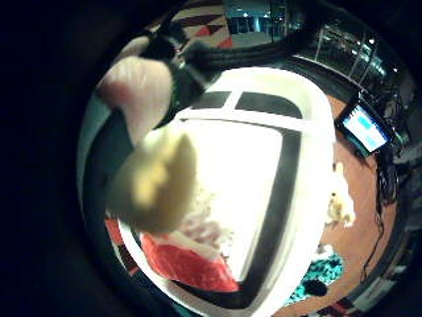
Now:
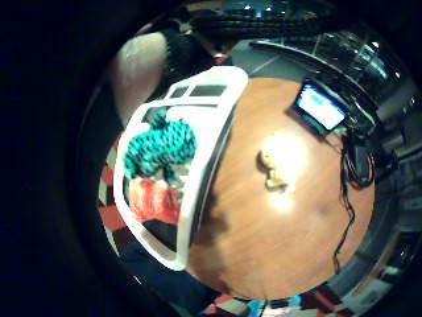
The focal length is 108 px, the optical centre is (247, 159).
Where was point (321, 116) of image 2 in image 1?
[364, 139]
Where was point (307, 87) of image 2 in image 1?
[358, 109]
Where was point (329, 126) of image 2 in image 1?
[370, 148]
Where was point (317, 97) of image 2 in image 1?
[364, 119]
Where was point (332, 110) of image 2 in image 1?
[377, 134]
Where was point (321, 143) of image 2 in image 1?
[362, 165]
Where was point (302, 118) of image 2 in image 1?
[345, 138]
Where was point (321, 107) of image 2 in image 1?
[367, 130]
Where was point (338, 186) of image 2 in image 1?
[374, 207]
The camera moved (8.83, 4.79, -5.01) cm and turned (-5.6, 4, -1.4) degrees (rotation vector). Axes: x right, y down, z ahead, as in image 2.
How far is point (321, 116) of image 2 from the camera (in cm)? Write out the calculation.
Match in image 1: (364, 139)
Lens distortion: too large to triangulate
Estimated depth ≈ 20.6 cm
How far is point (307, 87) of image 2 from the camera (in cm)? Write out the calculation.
Match in image 1: (358, 109)
Lens distortion: too large to triangulate
Estimated depth ≈ 17.6 cm
